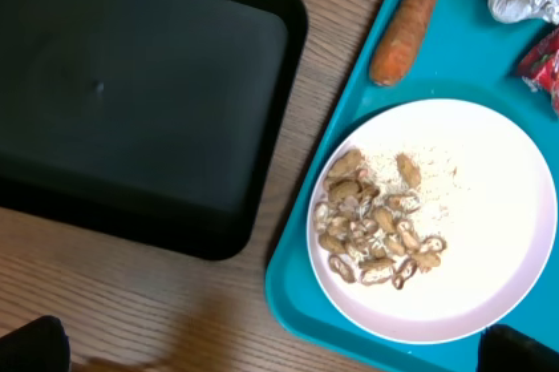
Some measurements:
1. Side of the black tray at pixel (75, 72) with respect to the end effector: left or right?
Left, no doubt.
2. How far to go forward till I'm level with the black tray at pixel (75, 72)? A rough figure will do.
The black tray at pixel (75, 72): 24 cm.
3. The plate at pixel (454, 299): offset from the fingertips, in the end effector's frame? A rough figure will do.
You'd move 14 cm to the right, 16 cm down and 20 cm forward.
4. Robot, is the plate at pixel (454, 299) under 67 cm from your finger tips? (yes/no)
yes
